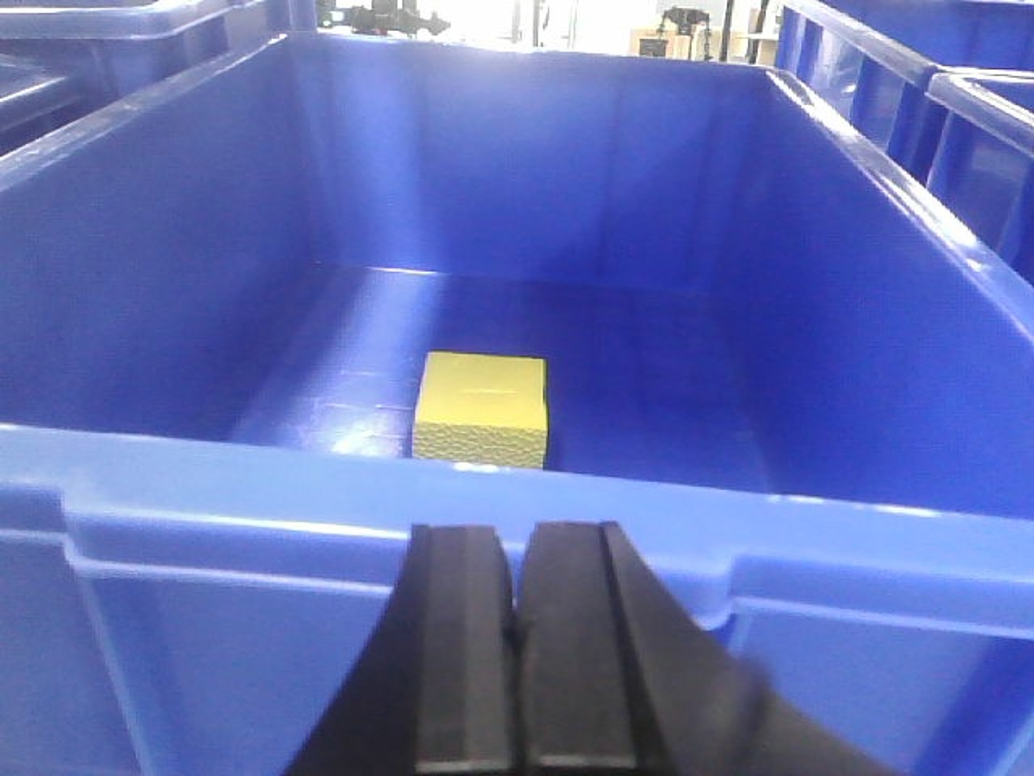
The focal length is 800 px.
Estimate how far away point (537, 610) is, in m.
0.090
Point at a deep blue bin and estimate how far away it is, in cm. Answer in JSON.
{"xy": [760, 314], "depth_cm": 47.7}
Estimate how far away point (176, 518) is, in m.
0.157
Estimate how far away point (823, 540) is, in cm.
16.2
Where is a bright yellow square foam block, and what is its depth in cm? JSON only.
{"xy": [482, 403], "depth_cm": 36.9}
